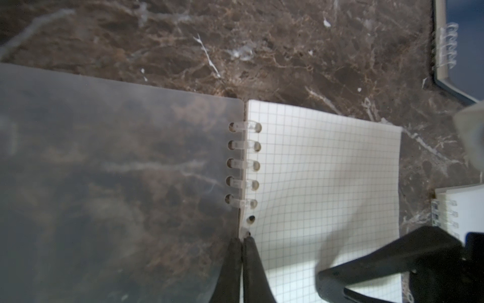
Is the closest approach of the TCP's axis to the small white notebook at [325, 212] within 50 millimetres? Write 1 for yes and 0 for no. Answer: 0
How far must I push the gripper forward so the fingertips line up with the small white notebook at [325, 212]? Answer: Still 0.027 metres.
